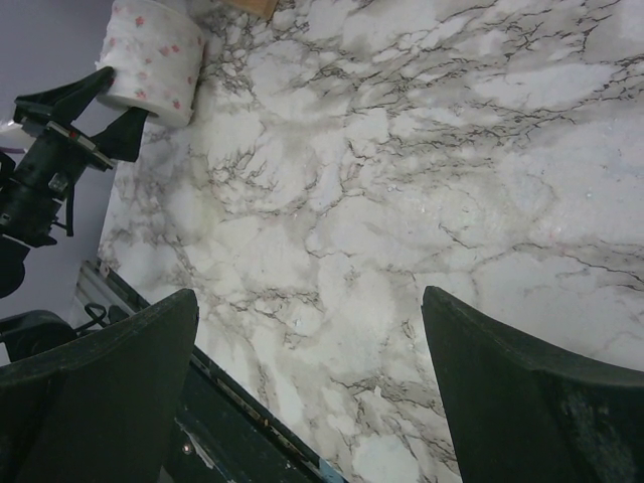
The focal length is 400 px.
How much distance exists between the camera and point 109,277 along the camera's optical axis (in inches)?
25.68

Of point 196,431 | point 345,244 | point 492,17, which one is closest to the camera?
point 492,17

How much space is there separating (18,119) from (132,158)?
0.120 m

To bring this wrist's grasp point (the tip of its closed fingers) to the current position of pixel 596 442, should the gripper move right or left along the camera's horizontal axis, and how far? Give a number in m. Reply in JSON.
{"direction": "right", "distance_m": 0.045}

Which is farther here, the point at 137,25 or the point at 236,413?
the point at 137,25

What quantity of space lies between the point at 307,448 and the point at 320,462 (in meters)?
0.016

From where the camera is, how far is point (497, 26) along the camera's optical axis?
0.829ft

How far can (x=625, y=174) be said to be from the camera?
19.8 cm

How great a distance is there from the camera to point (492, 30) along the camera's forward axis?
0.836 ft

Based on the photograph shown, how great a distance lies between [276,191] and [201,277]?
148 mm

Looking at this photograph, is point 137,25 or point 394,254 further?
point 137,25

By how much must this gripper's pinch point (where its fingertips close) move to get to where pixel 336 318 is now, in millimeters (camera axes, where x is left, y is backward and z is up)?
(-15, -164, -39)

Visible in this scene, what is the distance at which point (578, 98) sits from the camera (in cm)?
21.7

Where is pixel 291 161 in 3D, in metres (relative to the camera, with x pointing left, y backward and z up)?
(0.031, -0.373, 0.077)

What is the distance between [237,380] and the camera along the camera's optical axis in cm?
38.8

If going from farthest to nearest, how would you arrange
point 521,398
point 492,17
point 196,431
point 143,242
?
point 143,242 > point 196,431 > point 492,17 > point 521,398

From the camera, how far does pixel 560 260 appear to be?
0.213m

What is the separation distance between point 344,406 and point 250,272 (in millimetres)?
162

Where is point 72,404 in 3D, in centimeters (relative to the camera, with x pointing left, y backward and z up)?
(4.8, -7.4, -3.1)

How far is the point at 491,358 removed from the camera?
0.086 metres

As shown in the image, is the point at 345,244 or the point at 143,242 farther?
the point at 143,242

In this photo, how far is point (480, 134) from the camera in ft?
0.827

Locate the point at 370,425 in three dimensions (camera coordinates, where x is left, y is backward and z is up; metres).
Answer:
(-0.033, -0.280, -0.129)

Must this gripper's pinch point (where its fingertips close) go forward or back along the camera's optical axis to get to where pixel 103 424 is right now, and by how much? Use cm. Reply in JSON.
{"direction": "back", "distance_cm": 6.5}

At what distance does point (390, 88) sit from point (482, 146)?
94 mm

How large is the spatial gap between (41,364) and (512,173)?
0.240 metres

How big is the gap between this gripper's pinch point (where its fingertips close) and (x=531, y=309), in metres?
0.142
